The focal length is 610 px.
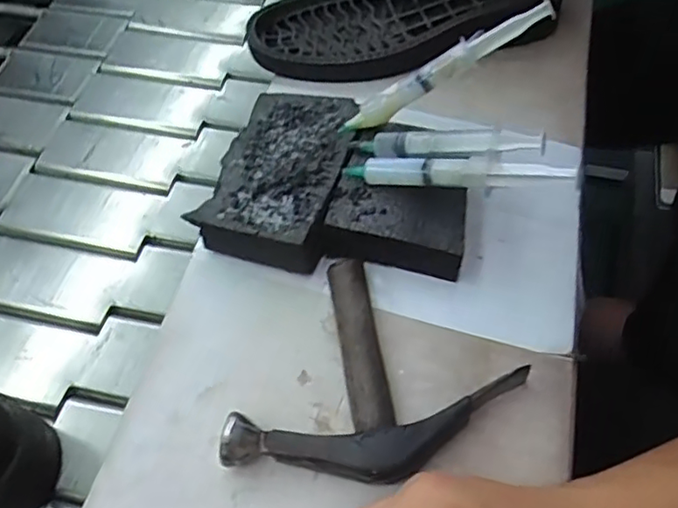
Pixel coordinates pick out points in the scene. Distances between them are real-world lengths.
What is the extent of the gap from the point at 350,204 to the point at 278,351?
102 mm

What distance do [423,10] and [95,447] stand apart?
41.6 cm

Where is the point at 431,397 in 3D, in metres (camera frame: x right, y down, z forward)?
(0.054, 0.083, 0.351)

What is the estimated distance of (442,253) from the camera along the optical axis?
367 millimetres

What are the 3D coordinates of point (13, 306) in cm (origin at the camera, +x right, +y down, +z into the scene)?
(-23.8, 3.9, 47.1)

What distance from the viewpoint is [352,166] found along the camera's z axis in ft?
1.329

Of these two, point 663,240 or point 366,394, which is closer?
point 366,394

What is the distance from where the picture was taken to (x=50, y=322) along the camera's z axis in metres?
0.461

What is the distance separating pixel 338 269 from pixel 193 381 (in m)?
0.107

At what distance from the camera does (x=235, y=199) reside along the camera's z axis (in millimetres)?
398

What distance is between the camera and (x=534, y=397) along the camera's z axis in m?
0.345

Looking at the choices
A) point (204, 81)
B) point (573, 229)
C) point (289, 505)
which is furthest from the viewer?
point (204, 81)

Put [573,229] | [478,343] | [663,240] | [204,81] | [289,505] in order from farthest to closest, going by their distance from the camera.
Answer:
[663,240] → [204,81] → [573,229] → [478,343] → [289,505]

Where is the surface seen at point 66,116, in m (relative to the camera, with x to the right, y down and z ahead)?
(-0.247, -0.125, 0.580)

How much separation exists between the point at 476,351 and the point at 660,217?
514 millimetres

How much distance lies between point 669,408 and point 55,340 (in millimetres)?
709

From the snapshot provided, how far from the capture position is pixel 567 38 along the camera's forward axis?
0.518 meters

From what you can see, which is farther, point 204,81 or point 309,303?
point 204,81

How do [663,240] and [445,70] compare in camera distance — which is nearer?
[445,70]

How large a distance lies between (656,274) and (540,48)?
380 millimetres

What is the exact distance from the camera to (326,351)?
0.372m

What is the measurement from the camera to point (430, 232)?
0.376 metres

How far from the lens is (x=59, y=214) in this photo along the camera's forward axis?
52.7 cm
